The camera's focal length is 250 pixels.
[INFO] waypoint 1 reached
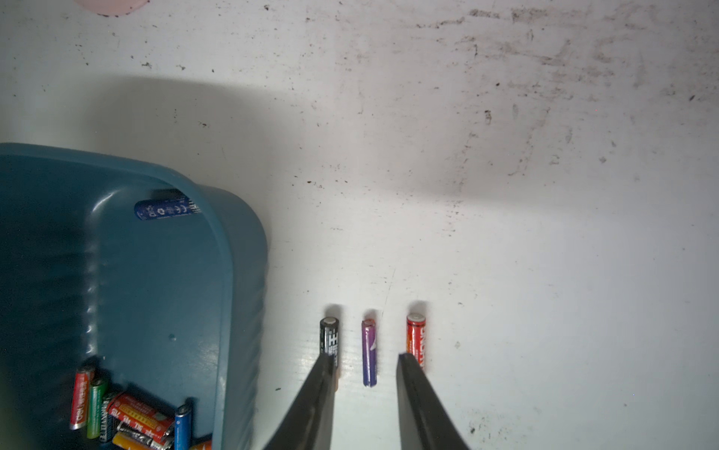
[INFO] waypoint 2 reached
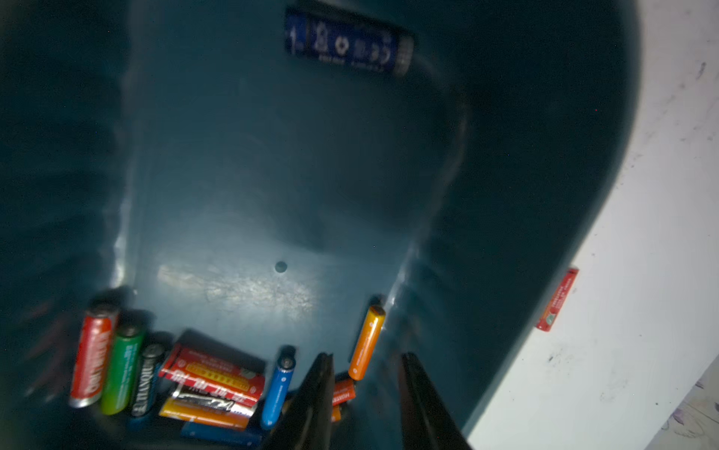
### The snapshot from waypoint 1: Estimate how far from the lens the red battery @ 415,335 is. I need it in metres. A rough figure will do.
0.17 m.

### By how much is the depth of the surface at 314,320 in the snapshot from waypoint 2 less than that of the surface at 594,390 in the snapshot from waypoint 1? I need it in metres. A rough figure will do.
0.04 m.

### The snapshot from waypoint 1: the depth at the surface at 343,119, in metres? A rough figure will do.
0.18 m.

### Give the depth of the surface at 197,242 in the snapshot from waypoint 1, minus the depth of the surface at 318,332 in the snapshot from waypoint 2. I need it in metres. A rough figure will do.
0.04 m.

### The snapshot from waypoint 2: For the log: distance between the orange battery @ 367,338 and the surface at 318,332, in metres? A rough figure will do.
0.03 m.

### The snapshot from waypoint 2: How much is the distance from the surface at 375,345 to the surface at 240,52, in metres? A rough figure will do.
0.15 m.

